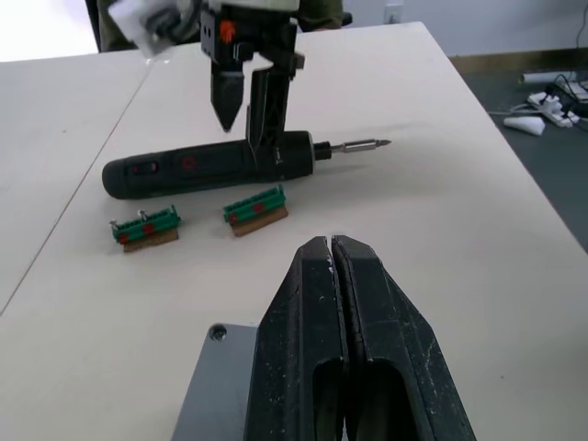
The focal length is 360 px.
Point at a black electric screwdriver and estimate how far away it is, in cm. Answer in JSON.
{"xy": [223, 164], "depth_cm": 29.2}
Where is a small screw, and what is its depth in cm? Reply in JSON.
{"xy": [217, 333], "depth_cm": 15.1}
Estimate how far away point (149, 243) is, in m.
0.273
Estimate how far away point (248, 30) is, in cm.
21.7
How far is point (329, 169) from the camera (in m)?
0.317
